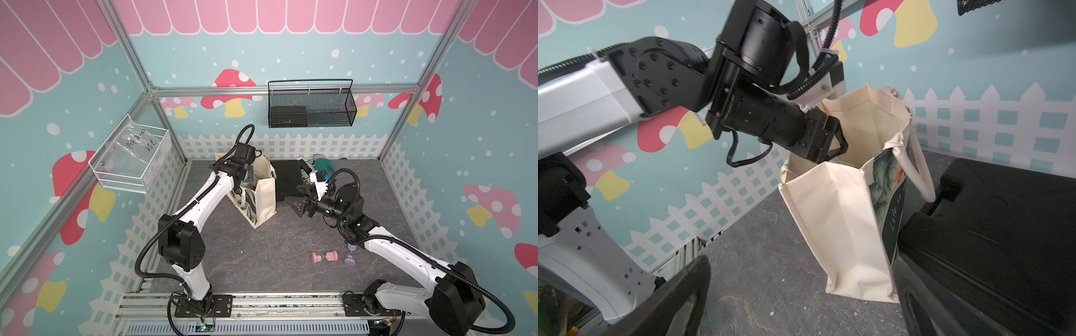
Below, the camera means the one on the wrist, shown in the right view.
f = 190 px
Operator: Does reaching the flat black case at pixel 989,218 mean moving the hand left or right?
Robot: right
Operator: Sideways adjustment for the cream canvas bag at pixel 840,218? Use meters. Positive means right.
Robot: 0.053
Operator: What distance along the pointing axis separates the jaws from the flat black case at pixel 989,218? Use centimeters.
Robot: 16.1
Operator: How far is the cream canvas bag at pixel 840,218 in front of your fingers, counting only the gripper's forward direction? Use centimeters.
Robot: 14.8
